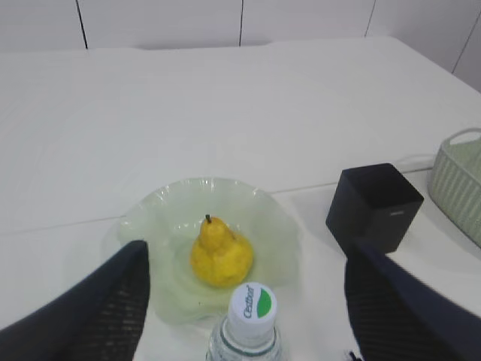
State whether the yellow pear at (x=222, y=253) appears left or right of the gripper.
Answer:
Looks like left.
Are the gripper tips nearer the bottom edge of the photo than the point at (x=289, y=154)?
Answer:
Yes.
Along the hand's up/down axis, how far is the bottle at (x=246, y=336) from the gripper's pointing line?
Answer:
Shift 0.127 m down to line up.
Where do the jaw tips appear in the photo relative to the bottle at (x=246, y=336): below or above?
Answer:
In the photo, the jaw tips are above the bottle at (x=246, y=336).
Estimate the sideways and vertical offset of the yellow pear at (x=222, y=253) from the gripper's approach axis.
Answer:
Move the gripper 0.024 m left and 0.166 m down.
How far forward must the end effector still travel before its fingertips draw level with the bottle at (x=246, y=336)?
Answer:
0.096 m from the fingertips.
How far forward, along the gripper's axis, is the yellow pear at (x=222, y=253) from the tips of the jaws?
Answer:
Looks like 0.251 m.
